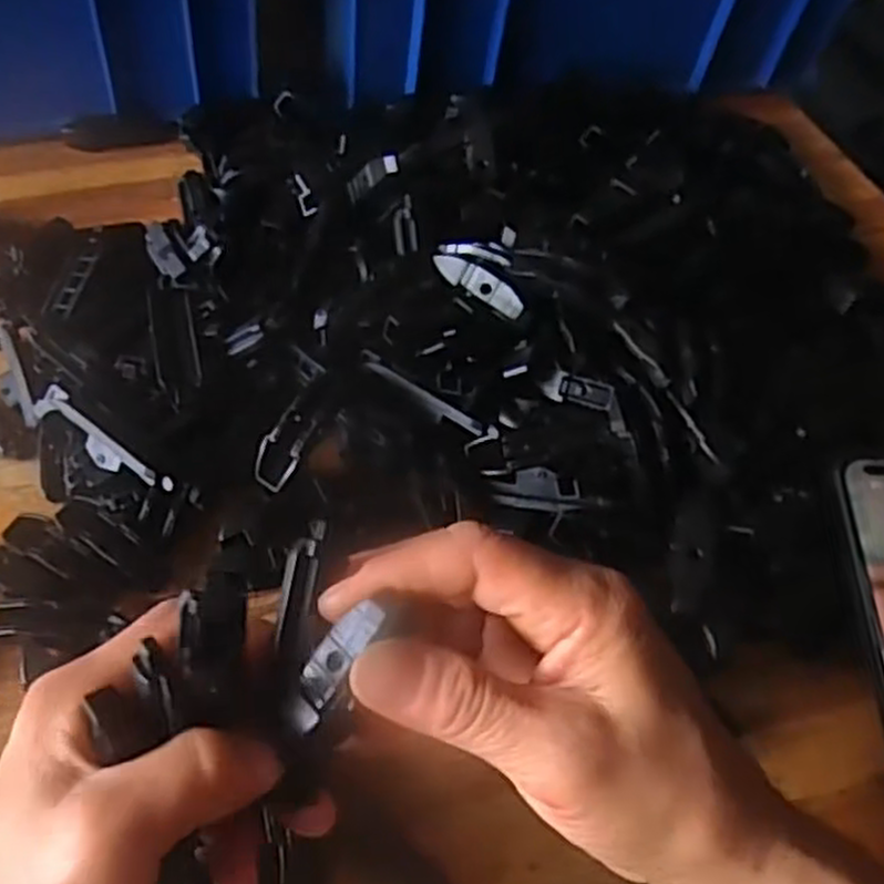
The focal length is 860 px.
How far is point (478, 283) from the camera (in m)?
0.369
